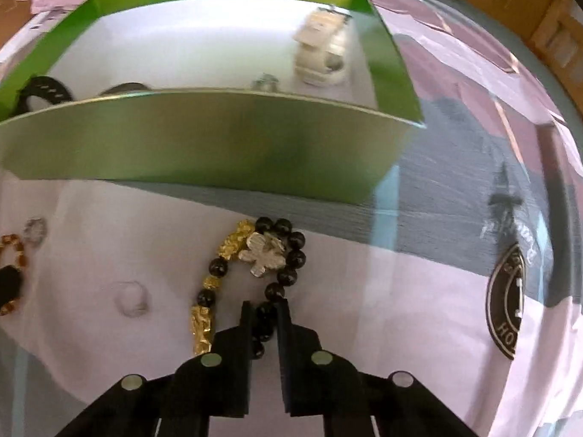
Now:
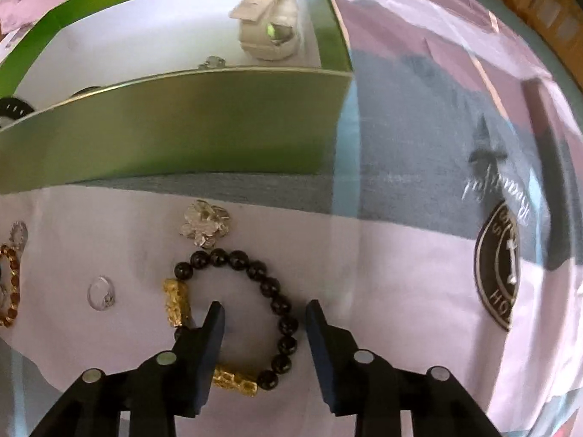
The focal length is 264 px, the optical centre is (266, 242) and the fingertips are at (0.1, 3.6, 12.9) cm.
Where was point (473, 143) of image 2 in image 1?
[494, 187]
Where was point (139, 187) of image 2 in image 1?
[178, 195]
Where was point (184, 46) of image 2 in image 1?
[232, 57]
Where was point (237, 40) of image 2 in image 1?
[291, 61]
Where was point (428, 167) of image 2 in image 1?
[453, 207]
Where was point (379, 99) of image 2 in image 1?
[415, 140]
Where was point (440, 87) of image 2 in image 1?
[469, 132]
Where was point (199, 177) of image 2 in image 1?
[242, 193]
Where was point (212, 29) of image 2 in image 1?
[262, 45]
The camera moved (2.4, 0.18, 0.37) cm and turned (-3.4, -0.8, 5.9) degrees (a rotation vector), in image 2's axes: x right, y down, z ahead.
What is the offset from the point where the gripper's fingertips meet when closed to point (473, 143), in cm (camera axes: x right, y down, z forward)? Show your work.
Match in image 1: (494, 187)
Lens distortion: too large to triangulate
Depth ≈ 13.6 cm
Right of the camera ≈ 15.0 cm
Down from the camera ≈ -7.1 cm
Offset = (right, down, depth) - fingertips = (15.0, -7.1, 13.6) - (0.1, 3.6, 12.9) = (14.9, -10.7, 0.7) cm
Would the fingertips close on that exact spot? no
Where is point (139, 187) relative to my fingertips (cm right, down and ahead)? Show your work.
Match in image 1: (178, 195)
Lens distortion: too large to triangulate
Depth ≈ 13.5 cm
Right of the camera ≈ -7.2 cm
Down from the camera ≈ -3.1 cm
Offset = (right, down, depth) - fingertips = (-7.2, -3.1, 13.5) - (0.1, 3.6, 12.9) = (-7.3, -6.7, 0.6) cm
Would the fingertips close on that exact spot? no
